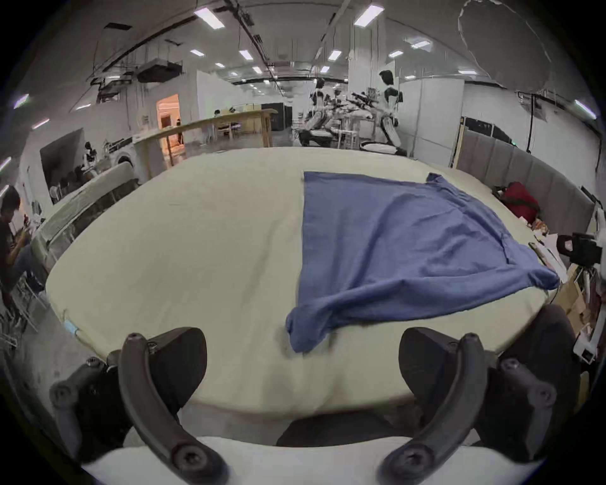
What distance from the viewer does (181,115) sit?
14.460 ft

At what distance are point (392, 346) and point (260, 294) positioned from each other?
0.488 feet

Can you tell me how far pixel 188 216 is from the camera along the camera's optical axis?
34.2 cm

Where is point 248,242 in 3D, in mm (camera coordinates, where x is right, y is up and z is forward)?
(-84, 1, 266)

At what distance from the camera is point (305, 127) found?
3241 mm

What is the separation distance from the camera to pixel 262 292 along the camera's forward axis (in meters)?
0.194

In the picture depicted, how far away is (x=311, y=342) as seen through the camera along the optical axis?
144 millimetres

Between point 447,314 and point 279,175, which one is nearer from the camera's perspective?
point 447,314

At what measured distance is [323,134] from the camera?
3221mm

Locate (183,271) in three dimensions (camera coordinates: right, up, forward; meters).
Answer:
(-0.168, -0.040, 0.215)

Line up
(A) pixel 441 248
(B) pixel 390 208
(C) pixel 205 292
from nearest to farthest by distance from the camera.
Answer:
(C) pixel 205 292 < (A) pixel 441 248 < (B) pixel 390 208

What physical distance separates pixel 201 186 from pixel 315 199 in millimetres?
375

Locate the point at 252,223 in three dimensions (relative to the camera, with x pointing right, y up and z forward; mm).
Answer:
(-89, 34, 307)

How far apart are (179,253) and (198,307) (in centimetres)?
12.1

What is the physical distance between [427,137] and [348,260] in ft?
11.411

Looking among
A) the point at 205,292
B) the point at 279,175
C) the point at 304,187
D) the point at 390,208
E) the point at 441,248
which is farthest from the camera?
the point at 279,175

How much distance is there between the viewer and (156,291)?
0.601 feet

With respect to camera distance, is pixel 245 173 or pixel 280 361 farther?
pixel 245 173

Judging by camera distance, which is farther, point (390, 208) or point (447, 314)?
point (390, 208)

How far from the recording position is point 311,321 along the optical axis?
15.1cm

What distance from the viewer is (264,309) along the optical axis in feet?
0.580

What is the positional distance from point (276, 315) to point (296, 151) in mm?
900

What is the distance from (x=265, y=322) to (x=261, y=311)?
0.045 feet
